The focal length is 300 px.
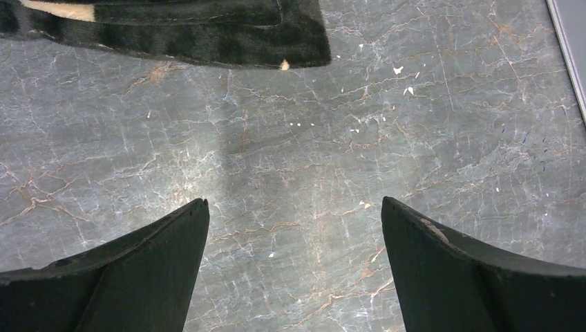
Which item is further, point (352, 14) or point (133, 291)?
point (352, 14)

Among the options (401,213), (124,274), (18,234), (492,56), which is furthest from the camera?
(492,56)

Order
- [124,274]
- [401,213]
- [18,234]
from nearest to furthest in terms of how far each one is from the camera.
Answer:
[124,274], [401,213], [18,234]

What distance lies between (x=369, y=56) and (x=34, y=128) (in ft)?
1.007

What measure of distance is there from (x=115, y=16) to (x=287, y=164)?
0.189m

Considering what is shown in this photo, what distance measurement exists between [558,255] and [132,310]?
47.6 cm

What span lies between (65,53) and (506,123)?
44.4 centimetres

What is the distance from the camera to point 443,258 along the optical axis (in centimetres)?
8.5

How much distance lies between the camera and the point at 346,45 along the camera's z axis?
0.292 meters

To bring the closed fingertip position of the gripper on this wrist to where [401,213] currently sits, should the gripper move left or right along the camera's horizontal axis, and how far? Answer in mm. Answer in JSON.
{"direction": "right", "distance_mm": 44}

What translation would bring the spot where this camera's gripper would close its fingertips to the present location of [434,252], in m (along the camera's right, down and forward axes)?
(0.044, 0.007, -0.059)

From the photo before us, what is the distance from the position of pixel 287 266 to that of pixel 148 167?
0.537 ft

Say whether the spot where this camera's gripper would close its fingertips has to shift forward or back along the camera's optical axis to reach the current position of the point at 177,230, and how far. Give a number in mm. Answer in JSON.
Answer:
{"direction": "back", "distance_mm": 40}

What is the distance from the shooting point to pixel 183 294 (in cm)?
11.5

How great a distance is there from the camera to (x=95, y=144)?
0.258m

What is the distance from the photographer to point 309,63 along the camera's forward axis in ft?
0.919

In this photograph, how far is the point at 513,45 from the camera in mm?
329

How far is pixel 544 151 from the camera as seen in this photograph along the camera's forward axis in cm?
35.1

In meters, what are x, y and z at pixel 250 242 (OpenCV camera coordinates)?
(-0.046, 0.074, 0.293)

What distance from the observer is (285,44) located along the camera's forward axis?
0.273 metres

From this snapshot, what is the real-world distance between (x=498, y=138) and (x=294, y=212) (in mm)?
248

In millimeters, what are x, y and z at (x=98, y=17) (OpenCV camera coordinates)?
(-159, -119, 235)

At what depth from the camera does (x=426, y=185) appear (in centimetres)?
32.4

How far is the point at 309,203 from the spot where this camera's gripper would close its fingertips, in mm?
153

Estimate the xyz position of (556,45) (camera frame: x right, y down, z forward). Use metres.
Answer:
(0.297, -0.139, 0.340)

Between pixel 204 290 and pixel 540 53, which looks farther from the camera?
pixel 540 53

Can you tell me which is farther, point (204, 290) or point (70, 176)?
point (204, 290)
